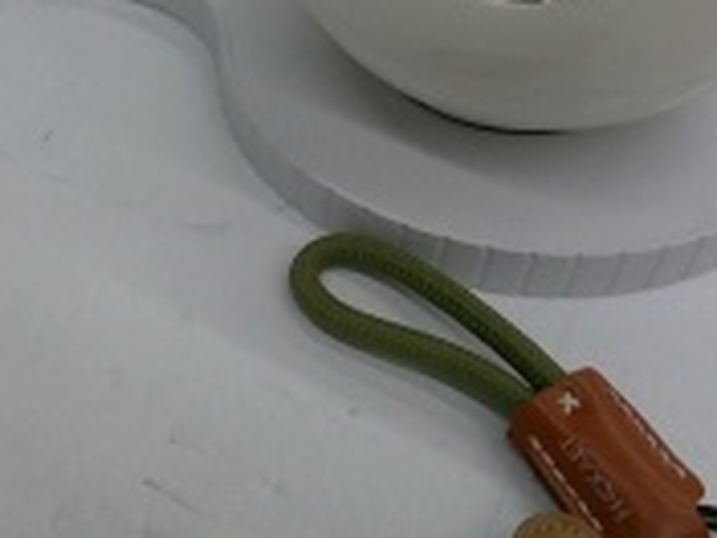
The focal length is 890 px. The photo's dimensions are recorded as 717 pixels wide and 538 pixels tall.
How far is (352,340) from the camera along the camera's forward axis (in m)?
0.203

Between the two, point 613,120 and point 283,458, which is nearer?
point 283,458

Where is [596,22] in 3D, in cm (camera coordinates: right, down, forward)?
(4.5, -4.7, 17.8)

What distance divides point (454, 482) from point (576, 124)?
0.281ft

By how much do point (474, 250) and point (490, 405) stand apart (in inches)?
1.47

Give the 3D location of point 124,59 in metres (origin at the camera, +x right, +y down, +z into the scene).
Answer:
(-0.072, -0.064, 0.264)

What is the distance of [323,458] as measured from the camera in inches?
7.36

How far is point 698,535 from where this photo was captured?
0.172 m

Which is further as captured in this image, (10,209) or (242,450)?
(10,209)

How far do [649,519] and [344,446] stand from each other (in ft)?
0.197

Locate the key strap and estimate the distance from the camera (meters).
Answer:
[609,470], 0.177 meters

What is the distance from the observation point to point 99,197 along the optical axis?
22.8 cm

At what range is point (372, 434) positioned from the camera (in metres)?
0.192

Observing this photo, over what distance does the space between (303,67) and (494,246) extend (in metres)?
0.077

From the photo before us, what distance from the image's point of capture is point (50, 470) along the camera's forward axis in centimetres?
17.8

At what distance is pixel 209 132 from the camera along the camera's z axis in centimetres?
24.7

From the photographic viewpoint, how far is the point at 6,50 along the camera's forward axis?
0.862ft

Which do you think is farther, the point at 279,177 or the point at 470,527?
the point at 279,177
